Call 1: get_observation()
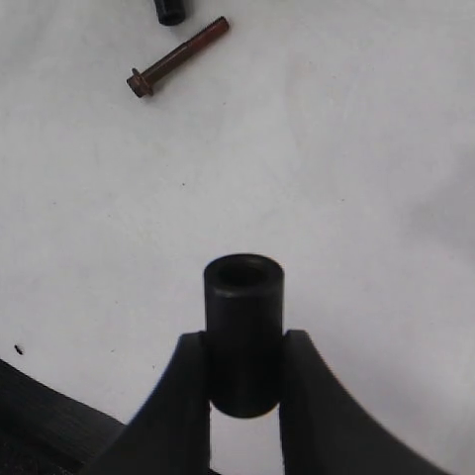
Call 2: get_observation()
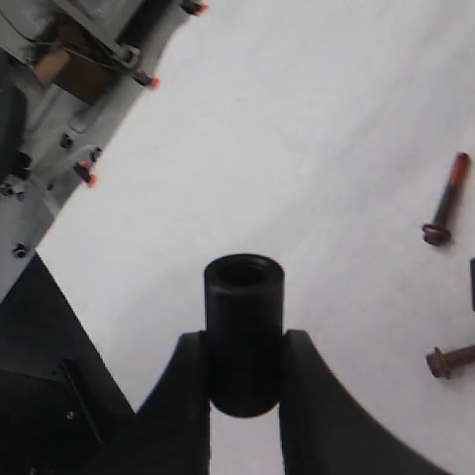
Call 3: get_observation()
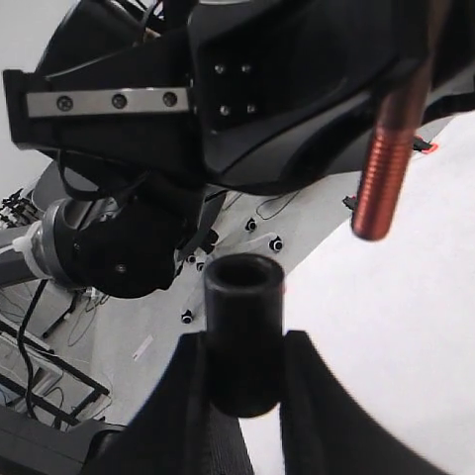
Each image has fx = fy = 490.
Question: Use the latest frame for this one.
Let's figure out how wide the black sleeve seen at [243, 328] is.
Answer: 0.016 m

